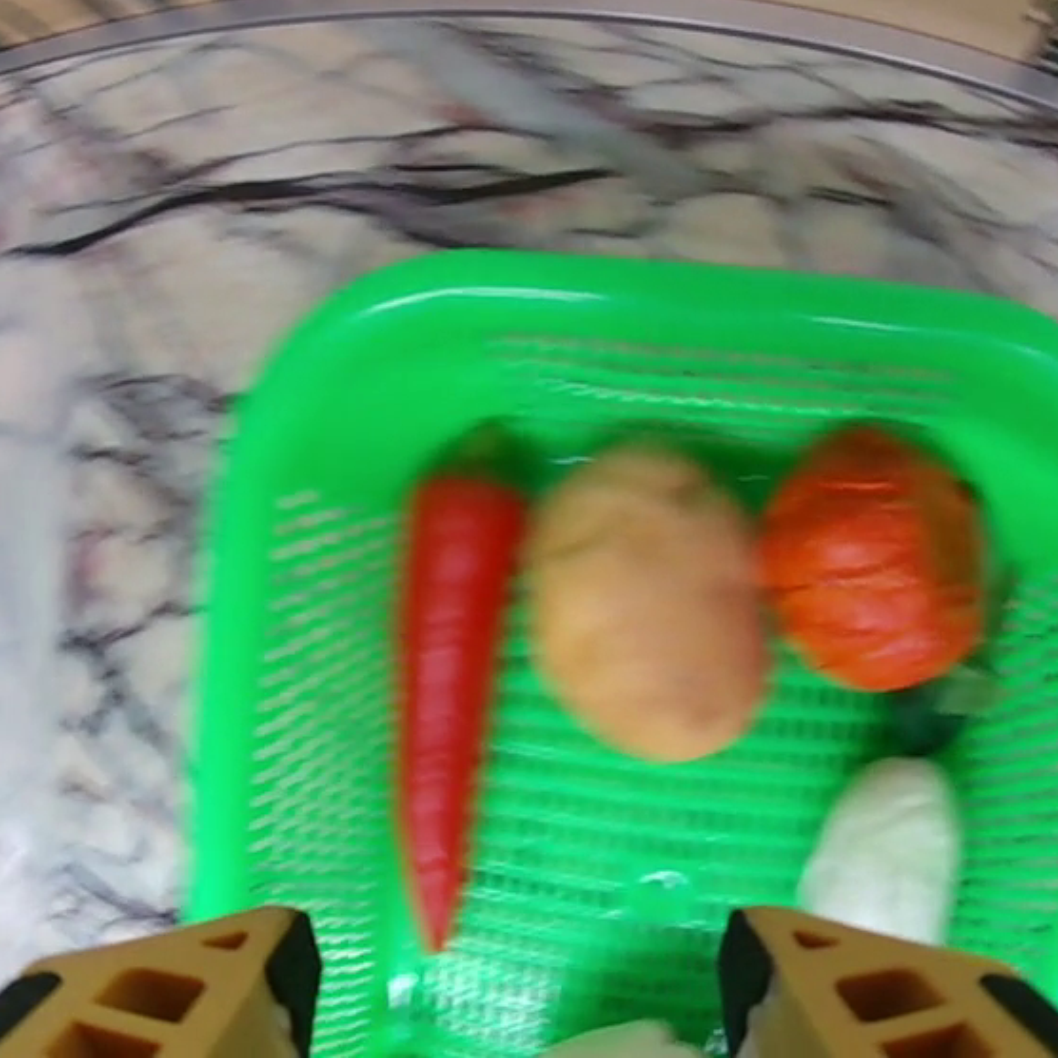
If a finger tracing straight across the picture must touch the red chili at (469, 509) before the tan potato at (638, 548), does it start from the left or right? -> left
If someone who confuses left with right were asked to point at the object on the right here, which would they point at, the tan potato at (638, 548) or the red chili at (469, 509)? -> the red chili
